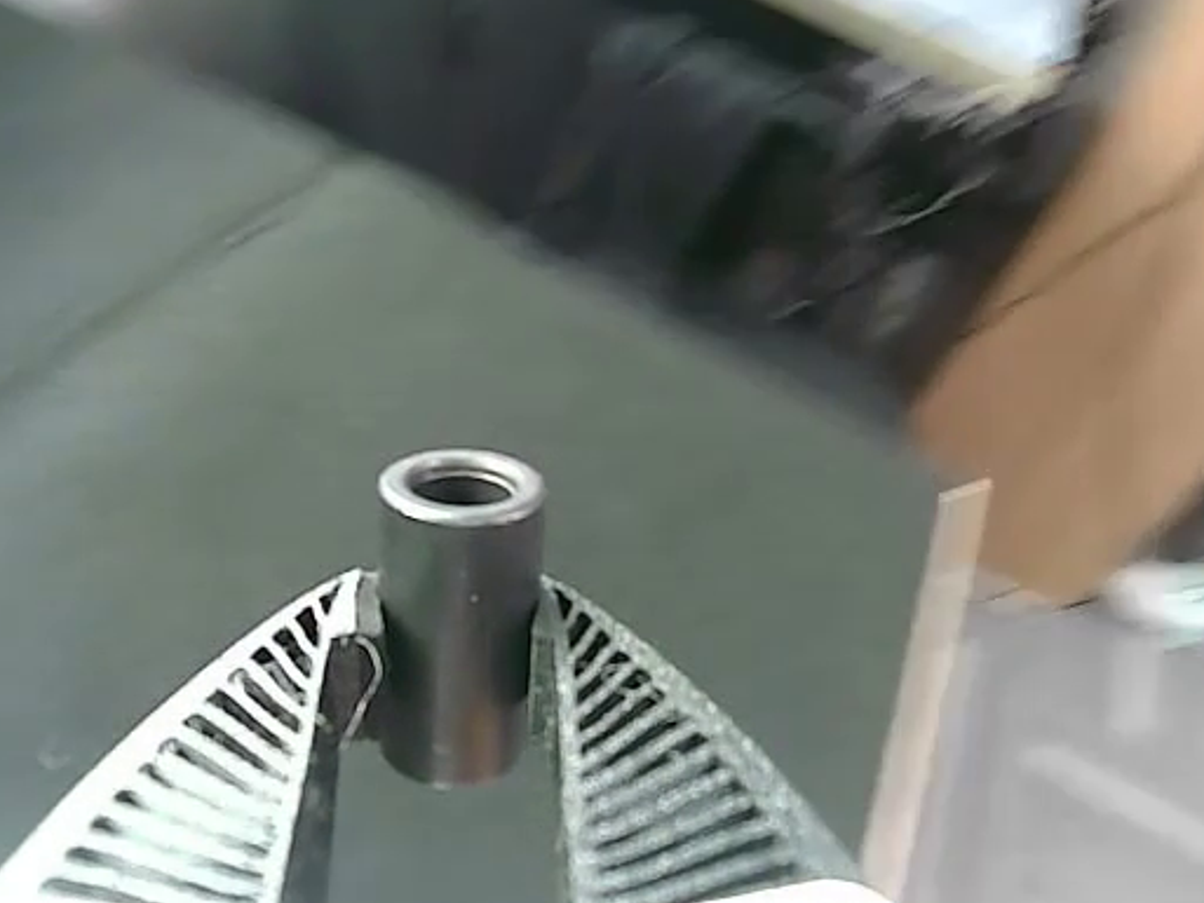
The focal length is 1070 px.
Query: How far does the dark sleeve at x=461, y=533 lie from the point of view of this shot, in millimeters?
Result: About 118 millimeters
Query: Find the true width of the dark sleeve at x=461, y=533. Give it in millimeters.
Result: About 18 millimeters
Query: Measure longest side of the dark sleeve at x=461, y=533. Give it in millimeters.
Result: About 41 millimeters
